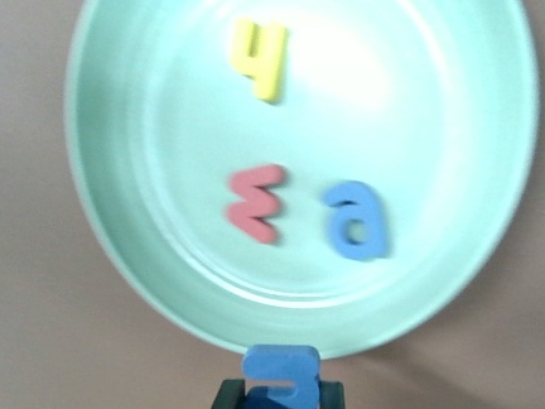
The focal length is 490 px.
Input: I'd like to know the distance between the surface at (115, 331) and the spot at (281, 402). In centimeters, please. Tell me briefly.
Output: About 16.0cm apart.
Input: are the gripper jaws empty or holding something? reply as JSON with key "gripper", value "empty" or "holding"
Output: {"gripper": "holding"}
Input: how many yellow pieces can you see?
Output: There is one yellow piece.
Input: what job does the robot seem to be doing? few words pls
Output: moving colored letter or number pieces to or from a plate
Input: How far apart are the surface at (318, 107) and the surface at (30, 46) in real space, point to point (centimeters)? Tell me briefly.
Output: I'd say 17.0cm.
